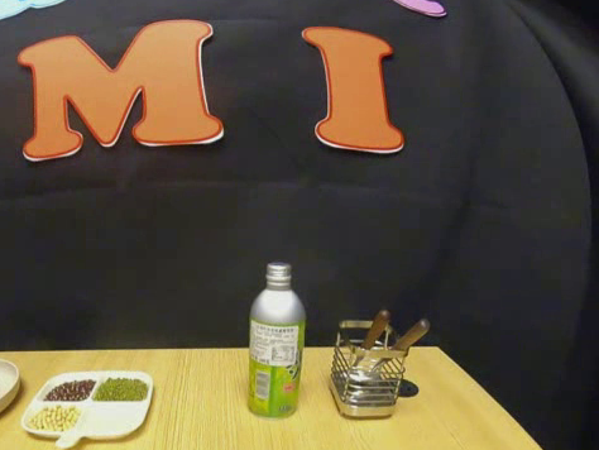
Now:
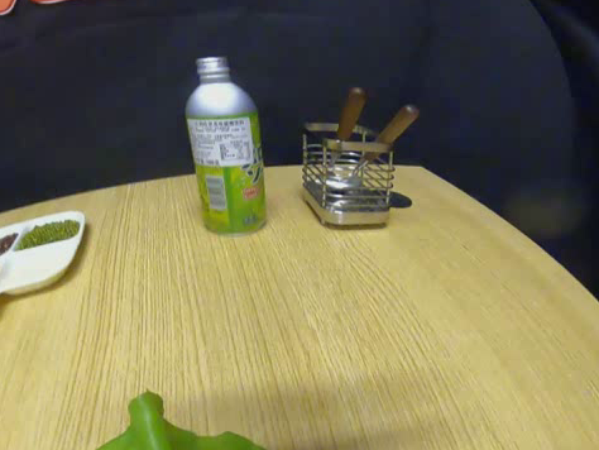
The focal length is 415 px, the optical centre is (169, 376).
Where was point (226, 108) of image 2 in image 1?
[282, 316]
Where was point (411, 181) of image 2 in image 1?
[423, 364]
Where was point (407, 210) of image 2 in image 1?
[412, 399]
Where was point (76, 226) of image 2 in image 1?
[145, 388]
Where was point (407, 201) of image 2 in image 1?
[414, 389]
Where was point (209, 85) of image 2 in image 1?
[272, 291]
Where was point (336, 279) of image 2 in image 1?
out of view
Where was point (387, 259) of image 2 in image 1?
[384, 447]
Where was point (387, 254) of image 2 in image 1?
[385, 443]
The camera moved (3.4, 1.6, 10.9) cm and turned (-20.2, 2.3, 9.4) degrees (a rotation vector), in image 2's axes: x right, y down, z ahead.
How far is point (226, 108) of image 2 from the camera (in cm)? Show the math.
Match in image 1: (282, 316)
Lens distortion: too large to triangulate
Depth ≈ 25.1 cm
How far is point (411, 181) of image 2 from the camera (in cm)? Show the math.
Match in image 1: (423, 364)
Lens distortion: too large to triangulate
Depth ≈ 38.4 cm
